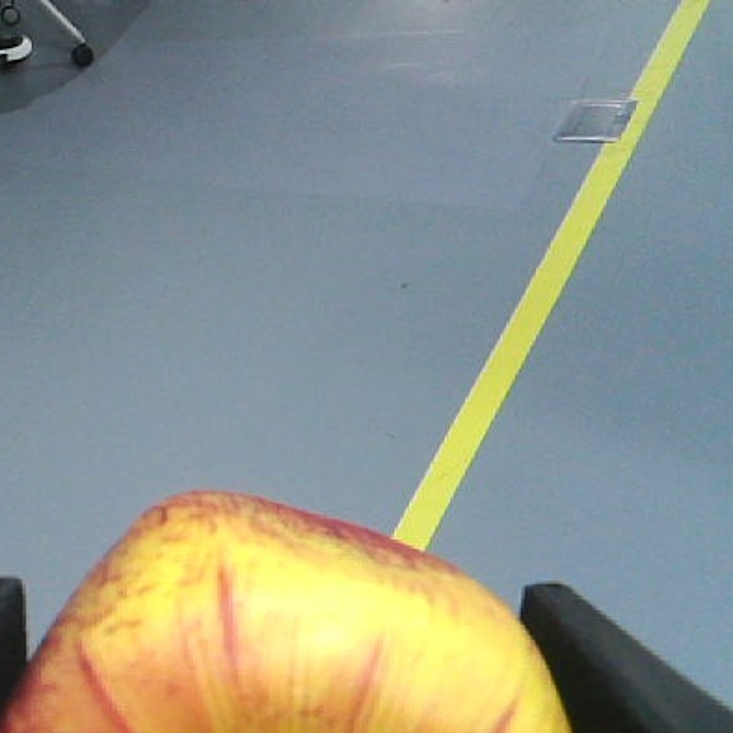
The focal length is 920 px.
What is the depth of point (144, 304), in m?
1.914
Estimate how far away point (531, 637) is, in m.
0.109
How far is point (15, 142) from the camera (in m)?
2.589
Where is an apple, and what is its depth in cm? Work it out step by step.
Pixel: (272, 698)
Opposite edges: (15, 693), (555, 693)
Size in the image = 555 - 15 = 540 px
Actual size ≈ 5.7 cm
Distance from the camera = focal length * actual size / size in the image = 920 * 5.7 / 540 = 9.7 cm
